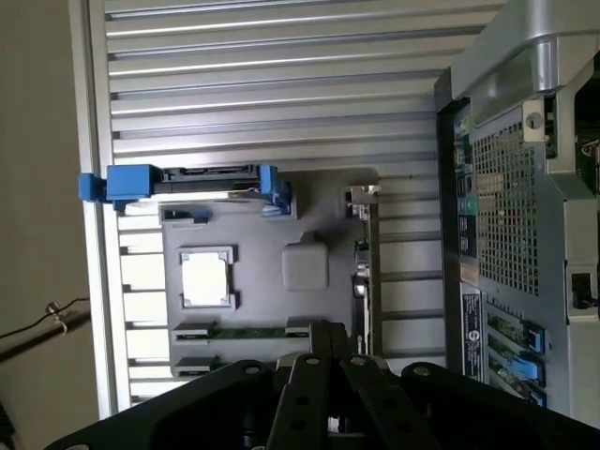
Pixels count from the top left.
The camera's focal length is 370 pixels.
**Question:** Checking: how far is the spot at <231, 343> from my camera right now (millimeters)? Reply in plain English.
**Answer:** In this image, the depth of the spot at <231, 343> is roughly 372 mm.

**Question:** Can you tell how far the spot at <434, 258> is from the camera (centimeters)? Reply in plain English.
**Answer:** In this image, the depth of the spot at <434, 258> is roughly 37 cm.

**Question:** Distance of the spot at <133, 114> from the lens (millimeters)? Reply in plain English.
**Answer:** From the lens, the spot at <133, 114> is about 382 mm away.

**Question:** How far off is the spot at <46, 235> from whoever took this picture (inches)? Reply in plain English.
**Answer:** The camera is separated from the spot at <46, 235> by 51 in.

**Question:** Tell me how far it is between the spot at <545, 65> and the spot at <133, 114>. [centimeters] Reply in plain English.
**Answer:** The distance of the spot at <545, 65> from the spot at <133, 114> is about 36 cm.

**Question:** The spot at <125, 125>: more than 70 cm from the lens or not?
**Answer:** nope

